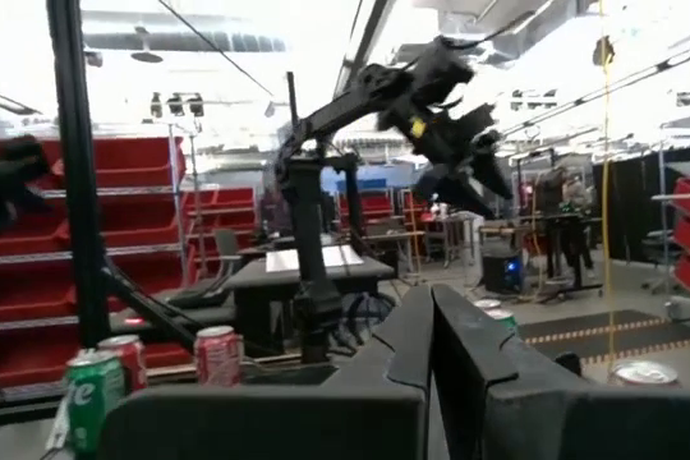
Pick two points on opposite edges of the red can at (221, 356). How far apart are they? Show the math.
Real size ≈ 6.5 cm
Edge pixels: (196, 356), (239, 356)
Size in the image = 239 − 196 = 43 px
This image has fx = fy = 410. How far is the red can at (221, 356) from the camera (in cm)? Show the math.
Distance from the camera = focal length × real size ÷ size in the image = 410 × 6.5 ÷ 43 = 62.0 cm
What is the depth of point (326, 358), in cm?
77.3
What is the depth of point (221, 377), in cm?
64.7
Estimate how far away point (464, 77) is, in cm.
54.4
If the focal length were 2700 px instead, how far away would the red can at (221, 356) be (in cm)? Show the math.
Distance from the camera = focal length × real size ÷ size in the image = 2700 × 6.5 ÷ 43 = 408.1 cm
